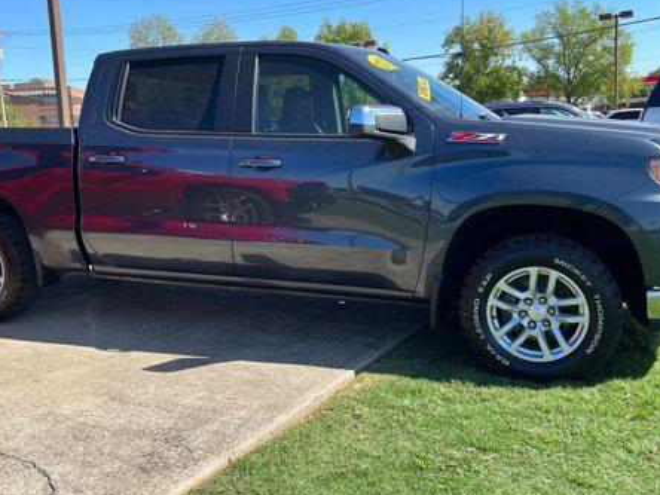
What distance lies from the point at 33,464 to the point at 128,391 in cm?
81

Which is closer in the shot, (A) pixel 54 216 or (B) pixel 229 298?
(A) pixel 54 216

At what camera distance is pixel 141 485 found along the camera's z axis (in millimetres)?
2678

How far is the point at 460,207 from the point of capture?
380 centimetres

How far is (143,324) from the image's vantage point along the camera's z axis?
16.0 ft

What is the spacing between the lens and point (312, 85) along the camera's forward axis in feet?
13.9

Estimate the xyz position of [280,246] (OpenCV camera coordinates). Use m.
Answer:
(-0.30, -0.01, 4.14)

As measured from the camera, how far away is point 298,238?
410cm

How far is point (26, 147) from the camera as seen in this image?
15.3 ft

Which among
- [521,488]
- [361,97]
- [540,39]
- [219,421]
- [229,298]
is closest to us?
[521,488]

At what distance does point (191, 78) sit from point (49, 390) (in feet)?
7.05

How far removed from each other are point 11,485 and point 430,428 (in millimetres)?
1809

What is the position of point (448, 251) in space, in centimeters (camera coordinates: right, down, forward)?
(67, 2, 390)

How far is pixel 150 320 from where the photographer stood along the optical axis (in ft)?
16.3

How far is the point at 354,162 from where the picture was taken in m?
3.96

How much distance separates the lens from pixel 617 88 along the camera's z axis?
61193mm

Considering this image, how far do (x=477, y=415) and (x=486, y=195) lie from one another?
1.17 m

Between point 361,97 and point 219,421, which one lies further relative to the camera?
point 361,97

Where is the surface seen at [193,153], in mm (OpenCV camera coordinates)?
(-861, -593, 4261)

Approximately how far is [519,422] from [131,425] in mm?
1833

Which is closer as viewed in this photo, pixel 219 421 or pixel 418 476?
pixel 418 476

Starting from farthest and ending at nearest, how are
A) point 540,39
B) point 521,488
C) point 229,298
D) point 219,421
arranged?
point 540,39 > point 229,298 > point 219,421 > point 521,488

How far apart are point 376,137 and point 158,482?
2185 millimetres
